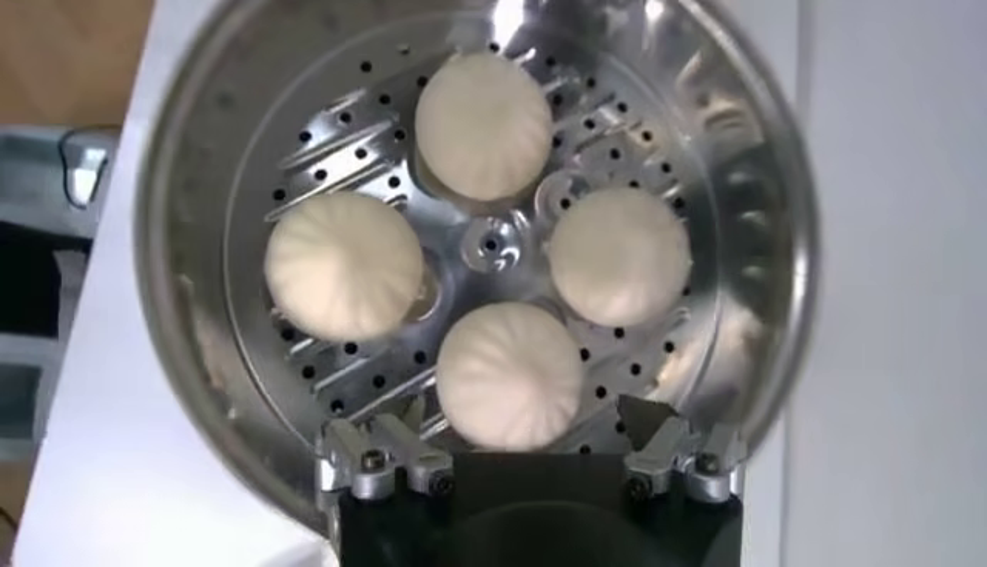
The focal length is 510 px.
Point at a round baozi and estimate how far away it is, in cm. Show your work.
Position in the image: (344, 262)
Endpoints: (266, 265), (423, 265)
Span in the image = 423 - 266 = 157 px
True span ≈ 7.3 cm
Depth = focal length * true span / span in the image = 510 * 7.3 / 157 = 23.7 cm
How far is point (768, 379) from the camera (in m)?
0.222
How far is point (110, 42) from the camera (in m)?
1.096
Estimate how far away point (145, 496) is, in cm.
37.4
